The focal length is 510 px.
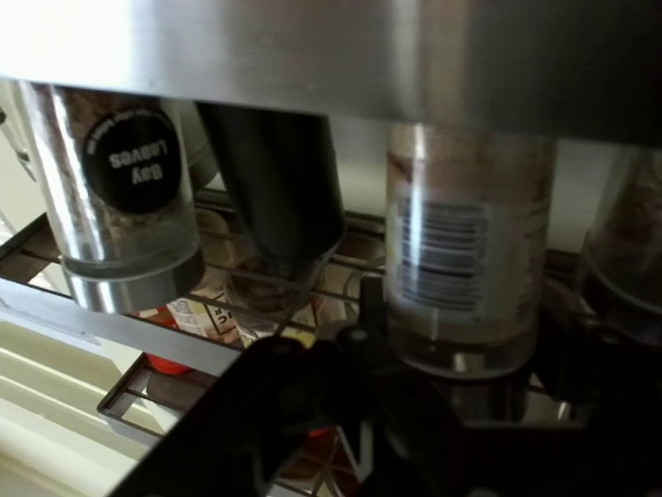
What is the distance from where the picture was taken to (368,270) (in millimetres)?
219

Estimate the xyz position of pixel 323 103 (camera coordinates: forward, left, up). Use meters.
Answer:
(0.095, 0.001, 0.027)

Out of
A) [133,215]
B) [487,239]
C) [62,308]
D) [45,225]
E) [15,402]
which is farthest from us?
[15,402]

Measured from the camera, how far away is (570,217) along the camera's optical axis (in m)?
0.188

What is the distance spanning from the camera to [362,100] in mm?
91

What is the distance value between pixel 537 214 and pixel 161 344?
6.14 inches

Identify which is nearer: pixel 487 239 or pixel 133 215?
pixel 487 239

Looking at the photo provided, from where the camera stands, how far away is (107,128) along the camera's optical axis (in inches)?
5.32

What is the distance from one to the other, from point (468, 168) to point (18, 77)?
0.111m

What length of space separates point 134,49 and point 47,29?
2.3 cm

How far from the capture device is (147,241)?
0.512 ft

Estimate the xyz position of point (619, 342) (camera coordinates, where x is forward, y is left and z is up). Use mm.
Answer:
(119, -70, -23)

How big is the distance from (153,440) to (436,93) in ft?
0.980

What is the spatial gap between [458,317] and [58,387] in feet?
2.818

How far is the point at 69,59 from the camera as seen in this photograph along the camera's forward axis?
0.385 ft

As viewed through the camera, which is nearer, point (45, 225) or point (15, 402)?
point (45, 225)

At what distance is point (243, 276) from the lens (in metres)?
0.228

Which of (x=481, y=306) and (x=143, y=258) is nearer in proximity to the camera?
(x=481, y=306)

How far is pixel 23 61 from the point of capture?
12.4 centimetres

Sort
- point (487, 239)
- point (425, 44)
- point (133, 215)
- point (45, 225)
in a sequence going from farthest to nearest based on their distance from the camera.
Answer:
point (45, 225) > point (133, 215) > point (487, 239) > point (425, 44)

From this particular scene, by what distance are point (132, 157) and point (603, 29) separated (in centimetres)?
11.8

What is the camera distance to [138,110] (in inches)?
5.41

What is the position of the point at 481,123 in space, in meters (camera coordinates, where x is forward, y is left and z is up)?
(0.084, -0.025, 0.021)
